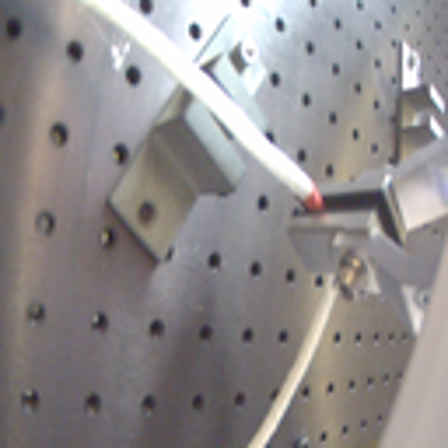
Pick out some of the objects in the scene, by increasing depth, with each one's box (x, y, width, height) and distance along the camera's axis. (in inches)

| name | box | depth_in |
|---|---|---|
| metal bracket | [108, 18, 158, 241] | 5.4 |
| metal bracket | [396, 42, 48, 119] | 10.6 |

